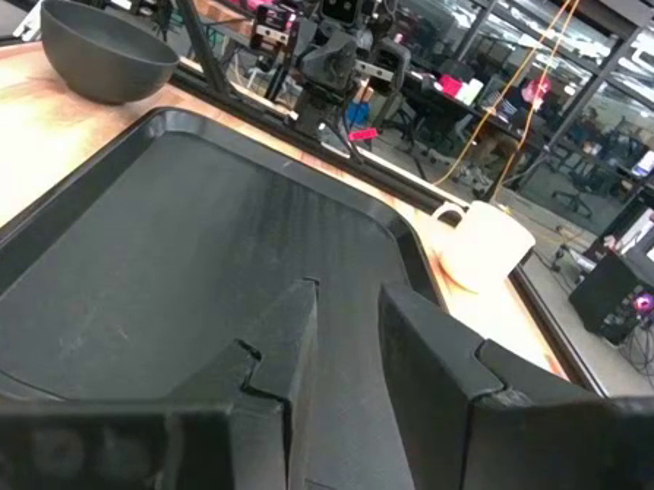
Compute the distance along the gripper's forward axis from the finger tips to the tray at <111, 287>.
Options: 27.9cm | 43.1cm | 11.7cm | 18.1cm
18.1cm
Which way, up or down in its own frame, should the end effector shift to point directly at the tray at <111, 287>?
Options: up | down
down
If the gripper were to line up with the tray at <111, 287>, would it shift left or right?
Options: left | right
left
